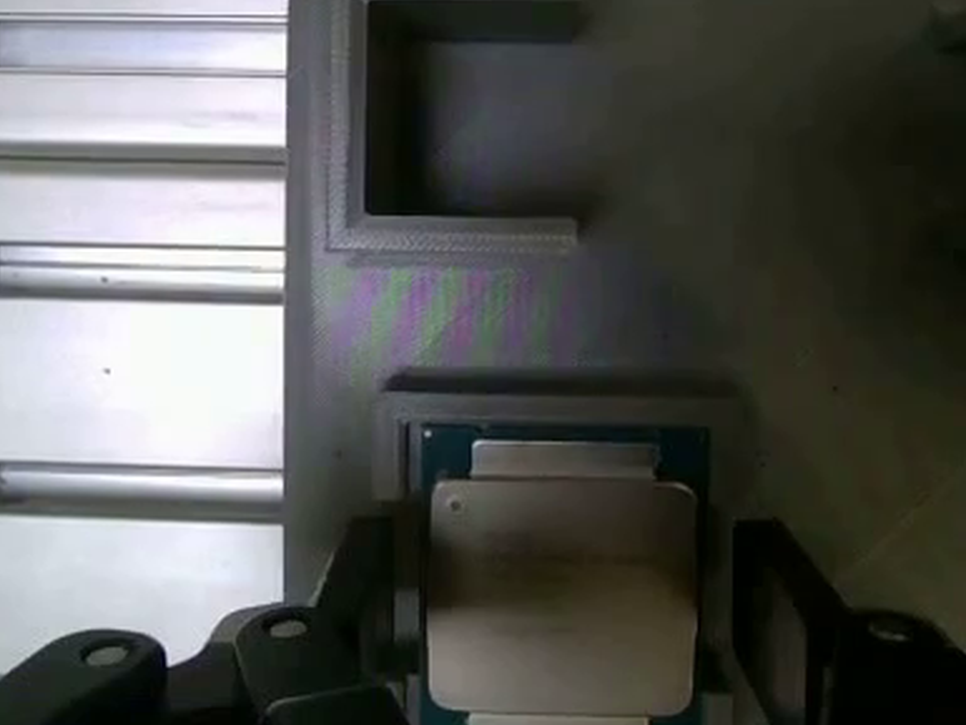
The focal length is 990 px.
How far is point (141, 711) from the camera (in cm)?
9.3
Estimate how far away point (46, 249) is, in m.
0.174
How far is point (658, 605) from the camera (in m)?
0.150
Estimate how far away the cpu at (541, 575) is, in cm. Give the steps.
Real size ≈ 4.3 cm
Opposite edges: (423, 574), (704, 578)
Apparent size = √((704 - 423)² + (578 - 574)²) = 281 px
Distance = focal length · real size / apparent size = 990 · 4.3 / 281 = 15.1 cm
